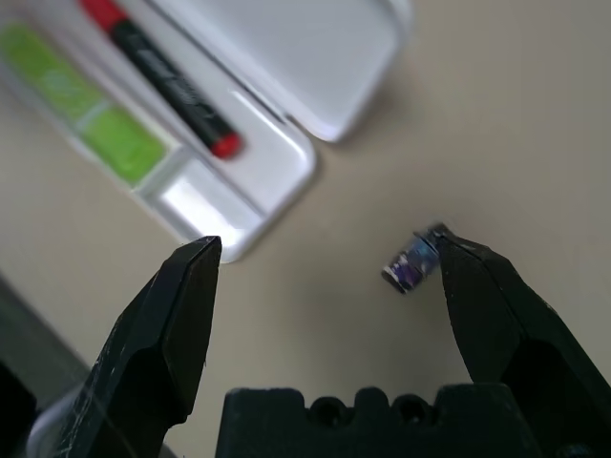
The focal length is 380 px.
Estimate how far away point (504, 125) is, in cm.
22.1
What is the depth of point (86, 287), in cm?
21.6
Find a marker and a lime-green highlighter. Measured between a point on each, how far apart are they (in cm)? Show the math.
Marker: at (170, 83), depth ≈ 21.3 cm
Lime-green highlighter: at (107, 128), depth ≈ 21.9 cm
Offset in the image plane ≈ 4.6 cm
Depth offset = 21.9 - 21.3 = 0.6 cm
Distance = √(offset in the image plane² + depth offset²) = √(4.6² + 0.6²) = 4.6 cm
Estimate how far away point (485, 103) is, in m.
0.22
